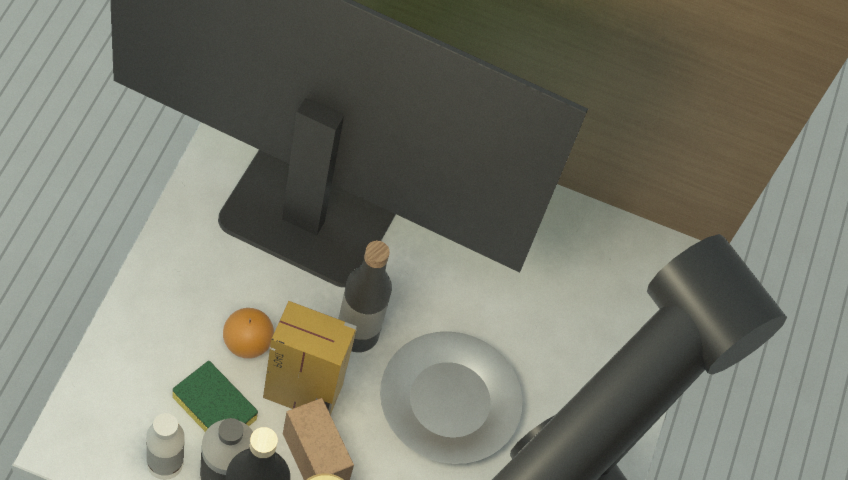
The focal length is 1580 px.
Tell me how far it is between the plate at x=451, y=397 and the monitor at x=351, y=125.
=> About 1.3 ft.
In this picture, how far from the camera is point x=470, y=370?
=> About 7.1 ft.
What's the camera's distance to the box at x=316, y=441?
=> About 6.6 ft.
Can you tell how far the plate at x=451, y=397 is from the camera?
=> About 7.0 ft.
Camera distance of the monitor at x=351, y=125?
=> About 6.6 ft.
From the camera, how far is the bottle at x=165, y=447?
=> About 6.4 ft.
Point x=287, y=109 closer than 10 ft to the lens?
=> Yes.
